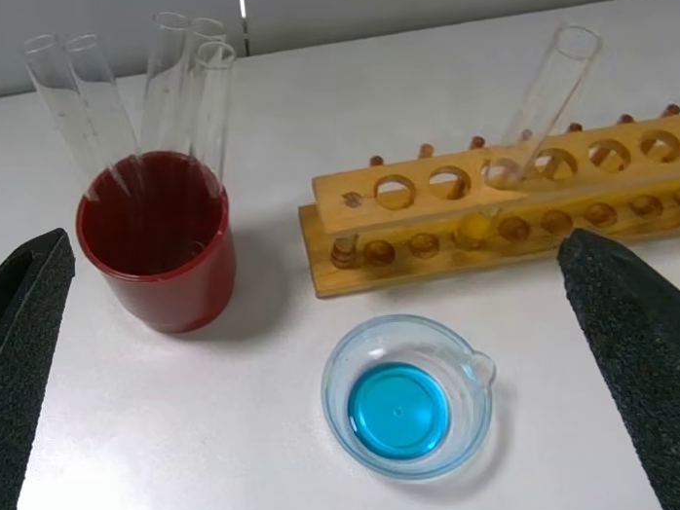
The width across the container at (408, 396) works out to 9.8 cm.
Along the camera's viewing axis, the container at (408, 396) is 37.2 cm out.
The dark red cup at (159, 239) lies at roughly 39.6 cm from the camera.
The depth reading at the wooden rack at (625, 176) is 33.2 cm.
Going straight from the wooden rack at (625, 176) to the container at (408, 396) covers 16.9 cm.
